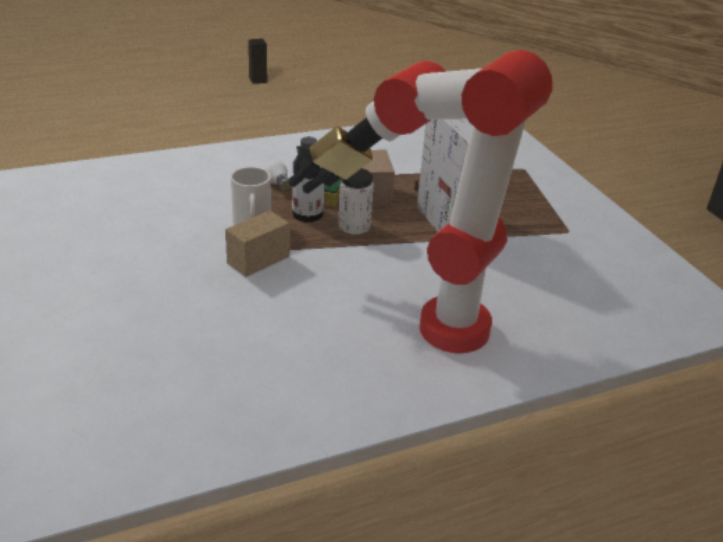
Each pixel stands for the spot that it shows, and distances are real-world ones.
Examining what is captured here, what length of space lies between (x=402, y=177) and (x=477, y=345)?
0.55m

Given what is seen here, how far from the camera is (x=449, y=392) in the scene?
1149mm

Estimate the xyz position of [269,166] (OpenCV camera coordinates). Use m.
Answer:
(-0.186, -0.212, 1.582)

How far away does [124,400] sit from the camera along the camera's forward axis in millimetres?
1105

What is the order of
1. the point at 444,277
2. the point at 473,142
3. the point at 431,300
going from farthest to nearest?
the point at 431,300, the point at 444,277, the point at 473,142

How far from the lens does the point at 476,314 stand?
121.5cm

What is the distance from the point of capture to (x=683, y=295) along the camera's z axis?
53.96 inches

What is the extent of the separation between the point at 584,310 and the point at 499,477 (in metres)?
0.82

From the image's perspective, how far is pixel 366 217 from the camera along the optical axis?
1450 mm

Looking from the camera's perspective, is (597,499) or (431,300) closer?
(431,300)

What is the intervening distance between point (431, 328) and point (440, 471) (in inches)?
35.68

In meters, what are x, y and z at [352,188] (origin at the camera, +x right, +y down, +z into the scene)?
(-0.016, -0.149, 1.411)

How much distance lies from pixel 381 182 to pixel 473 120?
0.53 metres

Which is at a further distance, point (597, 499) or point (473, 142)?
point (597, 499)

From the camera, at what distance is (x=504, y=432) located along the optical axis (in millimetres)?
2126

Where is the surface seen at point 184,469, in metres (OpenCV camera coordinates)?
(-0.226, 0.253, 1.015)

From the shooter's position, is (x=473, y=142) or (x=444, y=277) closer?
(x=473, y=142)

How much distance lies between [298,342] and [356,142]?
1.060ft

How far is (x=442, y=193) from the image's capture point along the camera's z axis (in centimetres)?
144.3

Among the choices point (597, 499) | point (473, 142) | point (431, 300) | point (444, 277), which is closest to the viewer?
point (473, 142)

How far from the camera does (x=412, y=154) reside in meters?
1.75

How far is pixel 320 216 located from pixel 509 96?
0.62 metres

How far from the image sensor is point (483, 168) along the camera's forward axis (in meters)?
1.04
